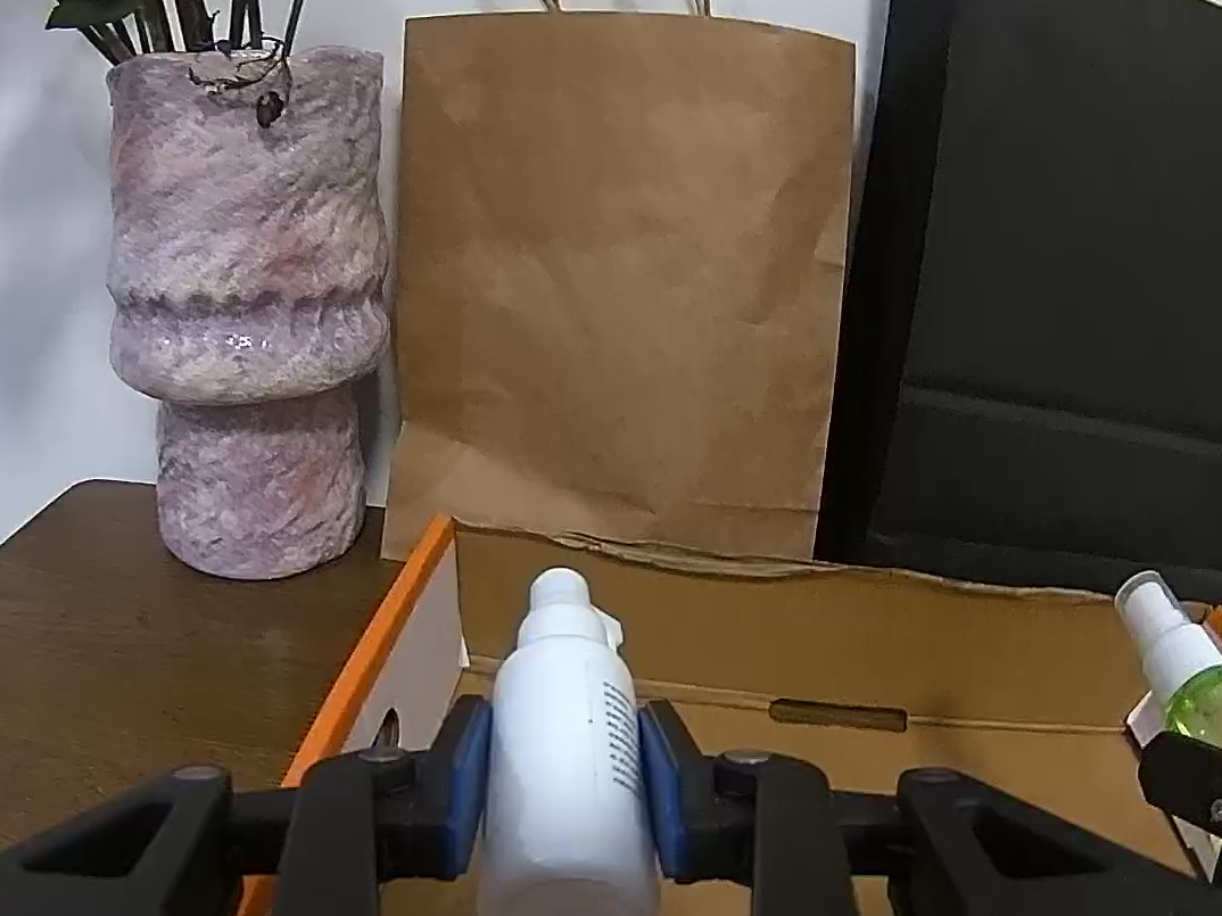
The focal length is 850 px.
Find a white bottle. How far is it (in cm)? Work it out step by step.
Position in the image: (568, 775)
Endpoints: (490, 757), (640, 765)
Size in pixels = sqrt((640 - 490)^2 + (765 - 757)^2) = 150 px
Real size: about 2.3 cm
Distance = focal length * real size / size in pixels = 850 * 2.3 / 150 = 13.0 cm
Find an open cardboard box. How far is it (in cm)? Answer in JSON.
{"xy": [801, 650], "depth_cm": 32.0}
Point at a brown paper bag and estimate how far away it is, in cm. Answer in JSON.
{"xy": [619, 274], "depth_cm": 35.9}
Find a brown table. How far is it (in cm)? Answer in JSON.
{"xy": [39, 661], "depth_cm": 31.5}
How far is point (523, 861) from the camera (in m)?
0.111
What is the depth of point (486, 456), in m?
0.406
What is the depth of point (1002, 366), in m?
0.313
